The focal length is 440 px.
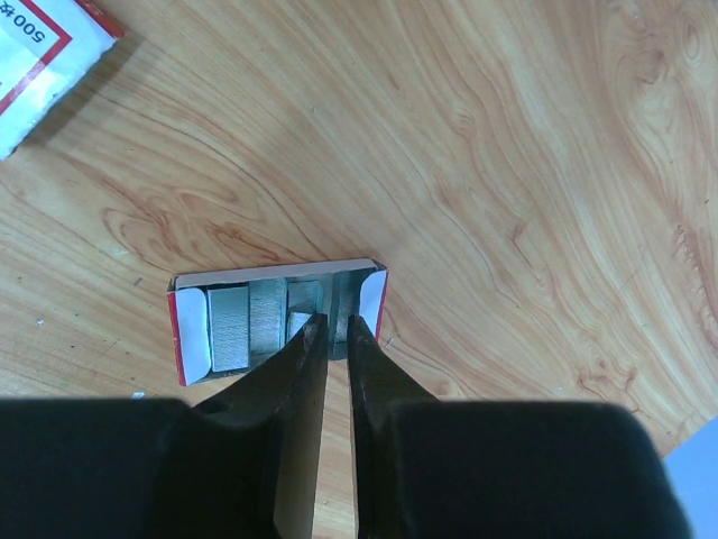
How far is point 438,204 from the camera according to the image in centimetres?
15.9

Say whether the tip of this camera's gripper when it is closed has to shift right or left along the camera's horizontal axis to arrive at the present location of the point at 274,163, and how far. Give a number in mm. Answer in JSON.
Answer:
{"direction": "left", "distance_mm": 18}

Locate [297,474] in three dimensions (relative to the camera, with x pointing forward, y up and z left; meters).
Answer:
(0.085, -0.041, 0.011)

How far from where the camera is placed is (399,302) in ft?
0.576

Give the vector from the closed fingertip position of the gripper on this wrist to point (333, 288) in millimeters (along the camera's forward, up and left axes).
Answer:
(5, 12, 1)

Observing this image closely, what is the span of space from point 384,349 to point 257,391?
10.9cm

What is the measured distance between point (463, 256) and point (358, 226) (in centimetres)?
4.9

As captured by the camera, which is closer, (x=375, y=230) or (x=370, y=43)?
(x=370, y=43)

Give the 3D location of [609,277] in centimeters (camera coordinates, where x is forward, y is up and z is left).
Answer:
(21.3, -0.5, -12.5)

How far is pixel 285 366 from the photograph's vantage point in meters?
0.096

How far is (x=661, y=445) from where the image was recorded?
336 mm

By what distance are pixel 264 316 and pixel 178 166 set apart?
56mm

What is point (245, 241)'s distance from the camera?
141mm

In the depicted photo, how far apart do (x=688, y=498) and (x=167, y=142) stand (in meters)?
0.515

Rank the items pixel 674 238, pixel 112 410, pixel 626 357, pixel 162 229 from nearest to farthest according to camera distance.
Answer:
pixel 112 410 < pixel 162 229 < pixel 674 238 < pixel 626 357

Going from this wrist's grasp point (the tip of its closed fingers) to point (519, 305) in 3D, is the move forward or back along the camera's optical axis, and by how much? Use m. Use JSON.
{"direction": "forward", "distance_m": 0.052}

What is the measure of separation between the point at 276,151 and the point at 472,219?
0.080 meters

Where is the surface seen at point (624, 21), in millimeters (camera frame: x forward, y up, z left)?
(148, 84, -92)

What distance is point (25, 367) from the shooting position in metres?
0.136

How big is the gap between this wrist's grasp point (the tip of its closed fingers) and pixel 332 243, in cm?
2.8

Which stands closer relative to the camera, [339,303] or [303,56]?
[303,56]

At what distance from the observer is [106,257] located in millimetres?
128

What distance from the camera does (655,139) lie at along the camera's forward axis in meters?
0.179

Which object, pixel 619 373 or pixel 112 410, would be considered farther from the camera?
pixel 619 373

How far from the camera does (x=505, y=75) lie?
5.64 inches

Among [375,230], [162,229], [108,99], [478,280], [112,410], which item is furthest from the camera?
[478,280]
